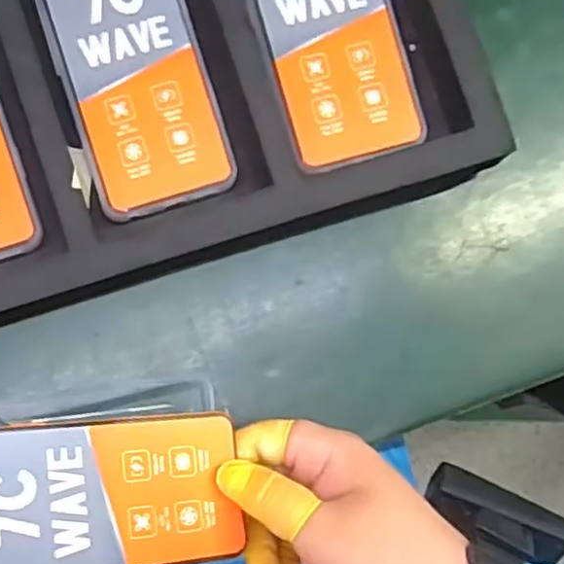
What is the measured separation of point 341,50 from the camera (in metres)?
0.423

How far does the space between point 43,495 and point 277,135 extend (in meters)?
0.234

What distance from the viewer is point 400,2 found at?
17.30 inches

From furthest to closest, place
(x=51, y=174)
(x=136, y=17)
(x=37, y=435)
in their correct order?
(x=136, y=17), (x=51, y=174), (x=37, y=435)

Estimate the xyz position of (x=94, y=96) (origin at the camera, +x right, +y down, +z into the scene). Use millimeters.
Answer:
(-106, -102, 383)

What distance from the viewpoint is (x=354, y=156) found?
0.414 m

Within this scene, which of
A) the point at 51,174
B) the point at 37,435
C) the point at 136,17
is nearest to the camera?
the point at 37,435

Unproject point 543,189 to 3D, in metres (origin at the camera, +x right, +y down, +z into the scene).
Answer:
(0.150, -0.050, 0.458)

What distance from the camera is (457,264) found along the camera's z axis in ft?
1.439

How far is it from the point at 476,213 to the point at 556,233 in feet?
0.165

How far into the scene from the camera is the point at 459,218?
44.6cm

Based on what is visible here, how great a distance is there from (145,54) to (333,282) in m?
0.167

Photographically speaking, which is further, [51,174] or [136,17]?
[136,17]

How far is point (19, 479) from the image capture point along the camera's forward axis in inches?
11.06

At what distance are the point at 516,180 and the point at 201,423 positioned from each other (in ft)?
0.811

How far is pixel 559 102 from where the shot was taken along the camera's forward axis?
47.0 cm

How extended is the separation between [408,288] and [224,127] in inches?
5.64

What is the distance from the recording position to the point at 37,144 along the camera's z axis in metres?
0.366

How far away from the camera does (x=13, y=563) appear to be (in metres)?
0.267

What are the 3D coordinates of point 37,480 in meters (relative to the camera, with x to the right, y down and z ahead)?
(-0.112, 0.091, 0.285)

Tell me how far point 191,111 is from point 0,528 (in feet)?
0.816
